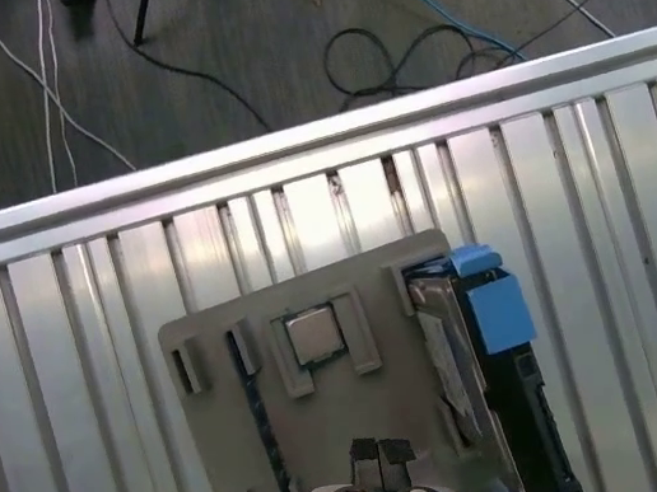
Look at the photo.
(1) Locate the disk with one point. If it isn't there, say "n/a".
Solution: (483, 354)
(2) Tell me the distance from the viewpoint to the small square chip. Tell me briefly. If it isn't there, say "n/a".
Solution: Roughly 332 millimetres.
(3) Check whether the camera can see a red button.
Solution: no
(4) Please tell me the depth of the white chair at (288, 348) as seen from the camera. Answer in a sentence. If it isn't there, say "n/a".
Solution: n/a
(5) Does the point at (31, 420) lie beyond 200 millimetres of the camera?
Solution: yes
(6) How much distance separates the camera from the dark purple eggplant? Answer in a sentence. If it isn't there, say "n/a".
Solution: n/a
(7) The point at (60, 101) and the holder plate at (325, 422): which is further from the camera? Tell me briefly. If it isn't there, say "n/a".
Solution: the point at (60, 101)
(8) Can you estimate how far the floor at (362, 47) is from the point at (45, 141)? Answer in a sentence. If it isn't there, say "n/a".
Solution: I get 796 millimetres.
